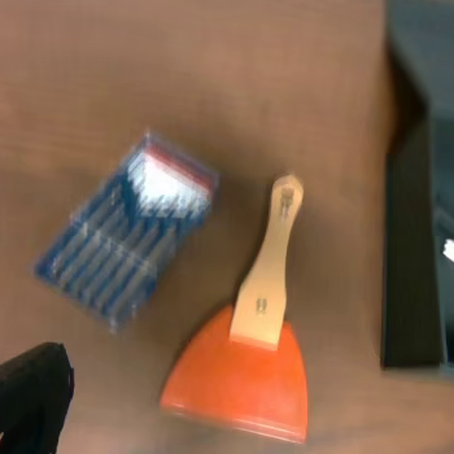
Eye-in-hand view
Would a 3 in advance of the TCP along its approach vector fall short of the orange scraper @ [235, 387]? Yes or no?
yes

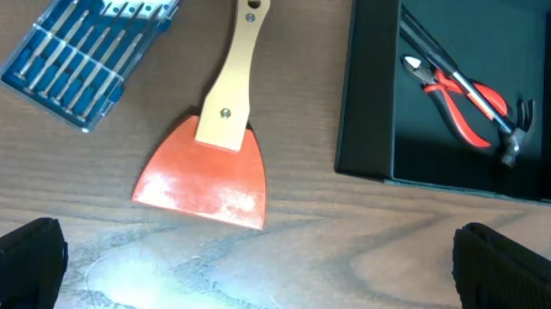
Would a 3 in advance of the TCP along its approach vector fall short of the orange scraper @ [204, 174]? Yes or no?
yes

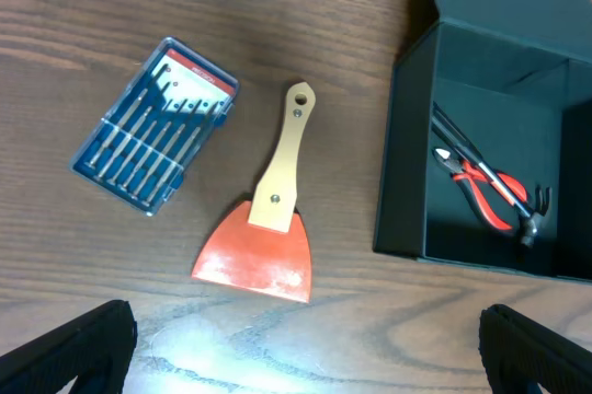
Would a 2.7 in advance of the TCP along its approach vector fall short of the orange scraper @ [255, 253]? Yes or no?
yes

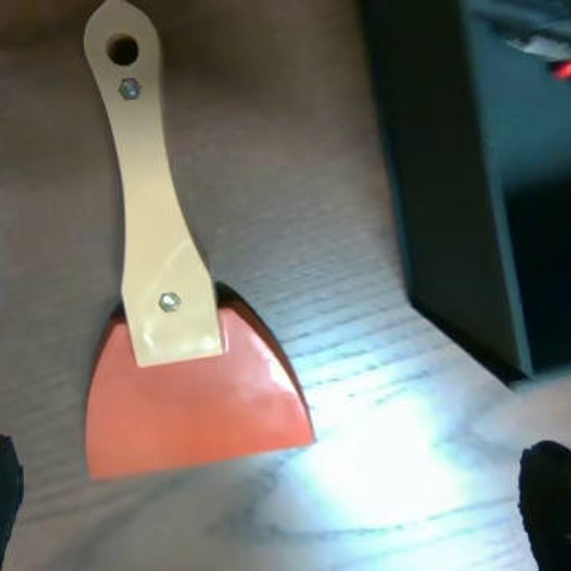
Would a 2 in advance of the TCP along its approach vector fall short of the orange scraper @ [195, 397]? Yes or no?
yes

